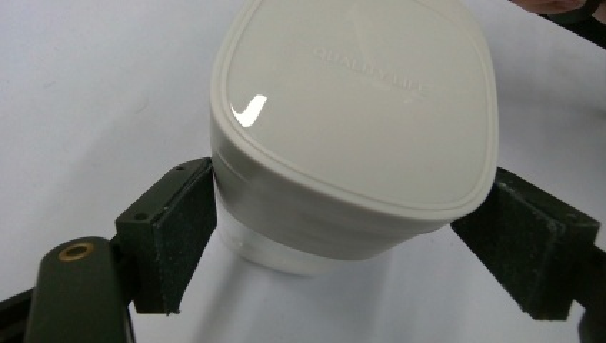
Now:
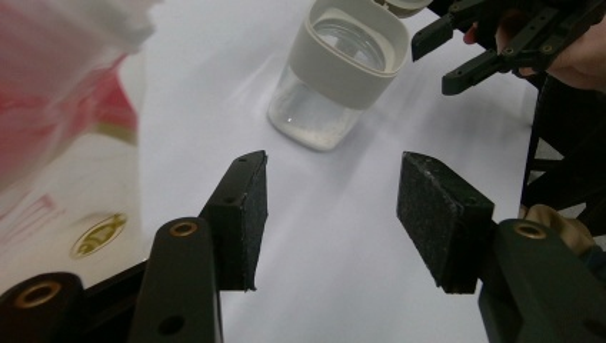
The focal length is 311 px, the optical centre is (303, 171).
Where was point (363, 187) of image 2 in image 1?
[396, 318]
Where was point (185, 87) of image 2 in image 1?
[73, 217]
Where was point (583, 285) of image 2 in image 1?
on the gripper
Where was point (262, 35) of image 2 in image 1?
[199, 80]
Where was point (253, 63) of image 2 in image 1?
[189, 136]
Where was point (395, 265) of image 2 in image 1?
out of view
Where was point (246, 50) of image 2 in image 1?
[175, 115]
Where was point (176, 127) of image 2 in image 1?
hidden
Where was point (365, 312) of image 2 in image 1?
out of view
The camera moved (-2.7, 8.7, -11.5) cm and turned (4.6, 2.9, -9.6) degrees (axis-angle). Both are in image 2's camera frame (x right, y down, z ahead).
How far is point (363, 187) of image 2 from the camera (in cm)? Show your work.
In image 1: (396, 318)
Lens distortion: small
Without the rotation = (396, 318) rotated by (-4.6, -2.9, 9.6) degrees = (354, 361)
Shift in y = 361 - 187 = 174 px
Pixels from centre = 361 - 171 = 190 px
Depth = (focal length * move down - pixels from centre * move ahead) / shift = (311 * 8.7 - 190 * (-11.5)) / 174 = (2705.7 - (-2185)) / 174 = 4890.7 / 174 = 28.1 cm
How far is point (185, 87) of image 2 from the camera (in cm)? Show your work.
In image 1: (73, 217)
Lens distortion: small
Without the rotation = (73, 217) rotated by (-4.6, -2.9, 9.6) degrees = (38, 202)
Shift in x = 38 - 185 = -147 px
Pixels from centre = 38 - 303 = -265 px
Depth = (focal length * move right - pixels from centre * move ahead) / shift = (311 * (-2.7) - (-265) * (-11.5)) / (-147) = (-839.7 - 3047.5) / (-147) = -3887.2 / (-147) = 26.4 cm
